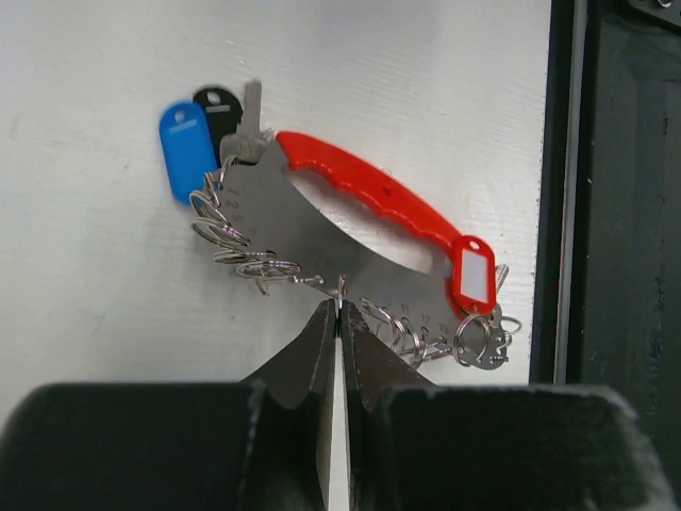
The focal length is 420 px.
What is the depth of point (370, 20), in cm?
22.0
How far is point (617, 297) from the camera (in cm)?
26.3
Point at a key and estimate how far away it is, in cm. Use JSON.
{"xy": [245, 146], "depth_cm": 17.9}
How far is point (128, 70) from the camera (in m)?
0.181
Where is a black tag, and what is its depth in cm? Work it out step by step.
Position in the image: (220, 105)
Opposite edges: (209, 125), (241, 112)
Apparent span = √((241 - 209)² + (125 - 112)²) = 35 px
True span ≈ 1.6 cm
Distance = focal length × true span / apparent span = 420 × 1.6 / 35 = 19.2 cm
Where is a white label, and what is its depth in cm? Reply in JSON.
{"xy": [474, 272], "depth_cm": 19.8}
